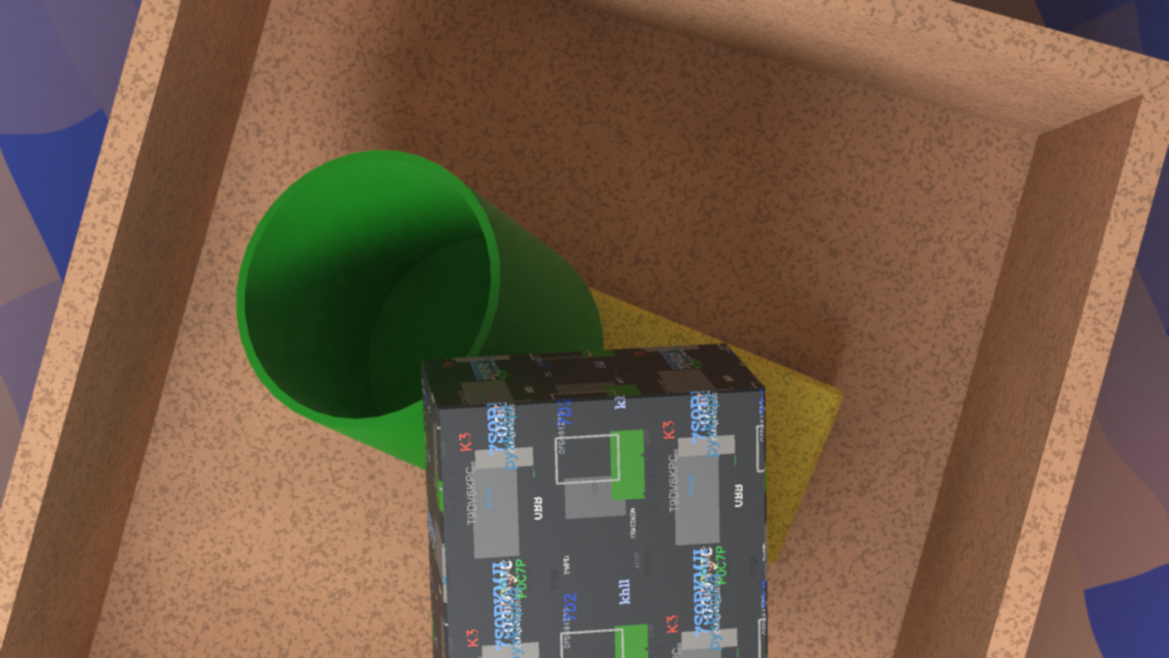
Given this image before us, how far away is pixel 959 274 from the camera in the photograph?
2.946ft

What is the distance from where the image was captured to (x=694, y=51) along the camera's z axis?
89.7 centimetres

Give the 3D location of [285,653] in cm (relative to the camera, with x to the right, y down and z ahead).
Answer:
(-10.8, 11.7, 89.8)

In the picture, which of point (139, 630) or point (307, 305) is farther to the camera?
point (139, 630)

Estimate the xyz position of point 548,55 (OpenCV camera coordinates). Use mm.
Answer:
(-13, -98, 897)

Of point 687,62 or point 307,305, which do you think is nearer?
point 307,305

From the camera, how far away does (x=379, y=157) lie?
2.569 feet

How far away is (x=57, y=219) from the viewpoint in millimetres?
900

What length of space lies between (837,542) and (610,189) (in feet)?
0.494

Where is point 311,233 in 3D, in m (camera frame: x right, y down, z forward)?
(-0.089, -0.031, 0.815)

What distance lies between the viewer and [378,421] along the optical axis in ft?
2.505

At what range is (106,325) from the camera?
2.476 ft

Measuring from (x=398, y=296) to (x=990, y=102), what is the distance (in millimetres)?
216

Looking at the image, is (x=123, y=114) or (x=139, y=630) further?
(x=139, y=630)

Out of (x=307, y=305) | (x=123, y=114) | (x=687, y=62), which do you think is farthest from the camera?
(x=687, y=62)

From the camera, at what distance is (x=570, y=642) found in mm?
716

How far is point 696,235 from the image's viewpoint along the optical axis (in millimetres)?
898

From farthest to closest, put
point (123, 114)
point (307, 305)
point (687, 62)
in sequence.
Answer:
point (687, 62), point (307, 305), point (123, 114)

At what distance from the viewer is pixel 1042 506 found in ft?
2.399

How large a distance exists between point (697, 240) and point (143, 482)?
217 millimetres

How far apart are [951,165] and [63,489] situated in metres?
0.339

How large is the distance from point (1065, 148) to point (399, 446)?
244mm

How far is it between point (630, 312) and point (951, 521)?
13.1 cm
